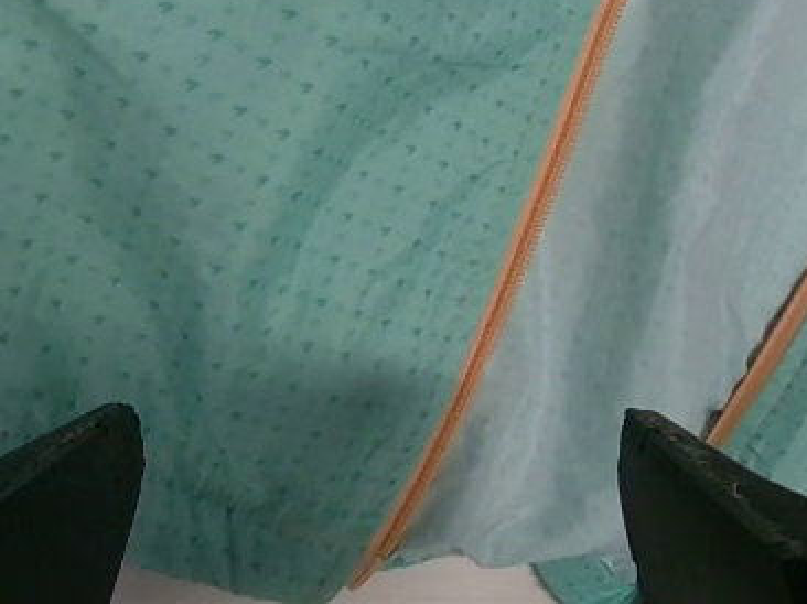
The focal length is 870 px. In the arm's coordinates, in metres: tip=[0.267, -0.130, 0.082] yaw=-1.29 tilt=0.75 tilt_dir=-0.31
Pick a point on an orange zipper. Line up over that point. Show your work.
Orange zipper: at (386, 541)
Spot straight below the gripper: (294, 359)
Gap right in the image ~ 0.022 m
Gap up in the image ~ -0.050 m
Image right, in the arm's axes = (cos(yaw), sin(yaw)) = (cos(-1.29), sin(-1.29)) = (0.277, -0.961)
Image up, in the arm's axes = (-sin(yaw), cos(yaw)) = (0.961, 0.277)
Move = gap right * image right + gap up * image up = 0.022 * (0.277, -0.961) + (-0.050) * (0.961, 0.277) = (-0.042, -0.035) m
Target = tip + move = (0.267, -0.130) + (-0.042, -0.035) = (0.225, -0.165) m
Length of the move = sqrt((-0.042)**2 + (-0.035)**2) = 0.055 m
Lined up before moving (within 0.02 m)? 0.055 >= 0.02, so no
